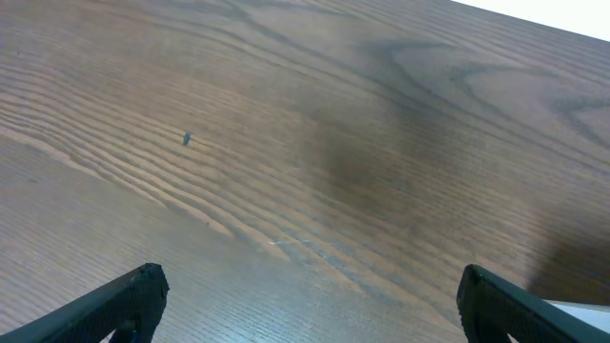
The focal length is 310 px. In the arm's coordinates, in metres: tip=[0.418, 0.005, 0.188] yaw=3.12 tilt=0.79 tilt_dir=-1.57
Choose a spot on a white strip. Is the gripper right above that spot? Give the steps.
White strip: at (562, 19)
Going straight down, the gripper lands at: (311, 279)
Error right in the image ≈ 0.279 m
Error up in the image ≈ 0.276 m
Image right, in the arm's axes = (cos(yaw), sin(yaw)) = (cos(3.12), sin(3.12)) = (-1.000, 0.022)
Image up, in the arm's axes = (-sin(yaw), cos(yaw)) = (-0.022, -1.000)
Move = error right × image right + error up × image up = 0.279 × (-1.000, 0.022) + 0.276 × (-0.022, -1.000) = (-0.285, -0.270) m
Goal = tip + move = (0.418, 0.005) + (-0.285, -0.270) = (0.133, -0.265) m
Distance to move = √((-0.285)² + (-0.270)²) = 0.393 m
Lined up (within 0.02 m)? 0.393 ≥ 0.02, so no
